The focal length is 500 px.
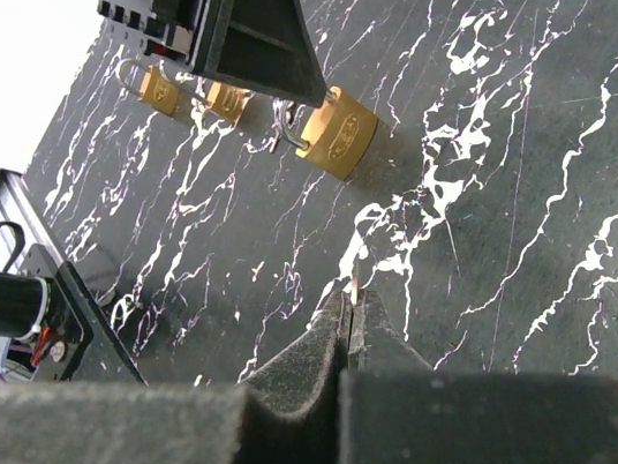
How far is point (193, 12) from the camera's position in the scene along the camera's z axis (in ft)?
0.69

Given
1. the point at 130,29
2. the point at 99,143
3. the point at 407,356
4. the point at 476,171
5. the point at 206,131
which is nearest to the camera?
the point at 407,356

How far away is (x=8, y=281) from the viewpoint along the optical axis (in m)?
0.53

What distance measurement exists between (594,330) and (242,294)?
0.24 m

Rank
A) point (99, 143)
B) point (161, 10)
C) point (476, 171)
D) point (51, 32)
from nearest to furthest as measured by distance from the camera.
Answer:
1. point (161, 10)
2. point (476, 171)
3. point (99, 143)
4. point (51, 32)

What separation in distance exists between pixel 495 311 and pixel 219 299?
21.5 cm

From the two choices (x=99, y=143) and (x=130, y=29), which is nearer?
(x=130, y=29)

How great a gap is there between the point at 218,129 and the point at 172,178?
66 mm

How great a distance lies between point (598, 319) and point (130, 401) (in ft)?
0.73

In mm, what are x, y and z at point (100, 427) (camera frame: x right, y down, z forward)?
(-13, 12, 33)

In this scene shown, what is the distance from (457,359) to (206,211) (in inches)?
9.93

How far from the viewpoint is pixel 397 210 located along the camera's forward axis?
296 millimetres

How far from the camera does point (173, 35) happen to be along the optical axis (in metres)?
0.21

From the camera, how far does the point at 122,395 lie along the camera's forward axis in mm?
35

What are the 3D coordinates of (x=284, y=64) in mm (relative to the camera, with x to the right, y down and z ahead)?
(-11, -82, 250)

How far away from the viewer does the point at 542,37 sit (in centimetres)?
26.2

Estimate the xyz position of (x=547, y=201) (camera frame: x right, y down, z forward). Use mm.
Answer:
(118, -15, 235)

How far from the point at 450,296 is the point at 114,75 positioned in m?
0.53

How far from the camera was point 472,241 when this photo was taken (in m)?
0.26

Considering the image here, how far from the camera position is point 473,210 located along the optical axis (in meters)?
0.26

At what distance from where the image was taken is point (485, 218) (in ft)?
0.84

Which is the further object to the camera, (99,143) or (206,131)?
(99,143)

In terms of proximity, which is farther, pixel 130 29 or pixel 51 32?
pixel 51 32
